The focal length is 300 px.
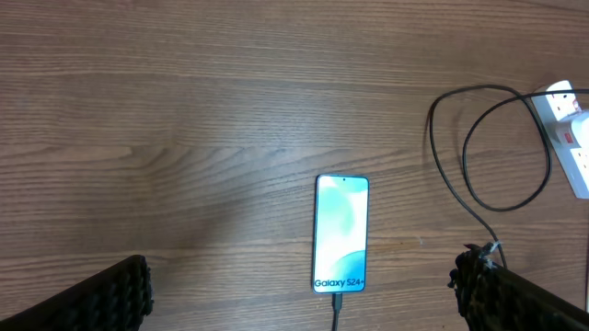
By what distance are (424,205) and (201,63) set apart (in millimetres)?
372

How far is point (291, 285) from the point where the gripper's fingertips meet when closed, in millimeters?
324

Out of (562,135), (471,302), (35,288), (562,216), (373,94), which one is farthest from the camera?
(562,216)

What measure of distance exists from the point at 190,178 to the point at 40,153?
0.538ft

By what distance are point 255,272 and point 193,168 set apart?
6.04 inches

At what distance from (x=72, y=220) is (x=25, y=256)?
0.189ft

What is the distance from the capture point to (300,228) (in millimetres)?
400

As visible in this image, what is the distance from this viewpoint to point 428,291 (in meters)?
0.443

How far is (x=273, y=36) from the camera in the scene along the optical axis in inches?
15.83

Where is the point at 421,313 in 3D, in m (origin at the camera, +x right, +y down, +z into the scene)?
(0.187, 0.219, 0.439)

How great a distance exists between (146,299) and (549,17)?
2.362ft

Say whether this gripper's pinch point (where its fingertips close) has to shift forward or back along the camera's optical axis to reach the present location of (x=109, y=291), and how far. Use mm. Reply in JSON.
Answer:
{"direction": "back", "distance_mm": 22}

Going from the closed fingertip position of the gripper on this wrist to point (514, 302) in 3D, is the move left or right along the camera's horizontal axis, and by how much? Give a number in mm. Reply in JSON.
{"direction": "right", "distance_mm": 53}

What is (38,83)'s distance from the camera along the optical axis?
33.5 centimetres

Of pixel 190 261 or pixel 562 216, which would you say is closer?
pixel 190 261

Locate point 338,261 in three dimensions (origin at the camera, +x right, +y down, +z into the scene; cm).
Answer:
(5.8, 12.9, 40.2)

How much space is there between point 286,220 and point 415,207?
0.642ft

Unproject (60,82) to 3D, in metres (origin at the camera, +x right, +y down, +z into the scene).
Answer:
(-0.270, -0.096, 0.340)

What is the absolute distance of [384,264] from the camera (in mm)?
427

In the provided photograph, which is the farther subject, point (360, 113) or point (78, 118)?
point (360, 113)

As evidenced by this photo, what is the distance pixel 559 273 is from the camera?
19.84 inches

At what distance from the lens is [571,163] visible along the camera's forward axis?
496 mm

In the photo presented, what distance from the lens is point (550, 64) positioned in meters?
0.517

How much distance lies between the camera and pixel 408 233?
438 mm

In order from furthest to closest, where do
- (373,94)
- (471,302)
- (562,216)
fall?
1. (562,216)
2. (373,94)
3. (471,302)

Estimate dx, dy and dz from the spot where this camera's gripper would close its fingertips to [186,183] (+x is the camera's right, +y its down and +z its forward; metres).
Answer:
(-0.133, -0.012, 0.273)

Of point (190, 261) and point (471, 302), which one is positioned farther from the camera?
point (190, 261)
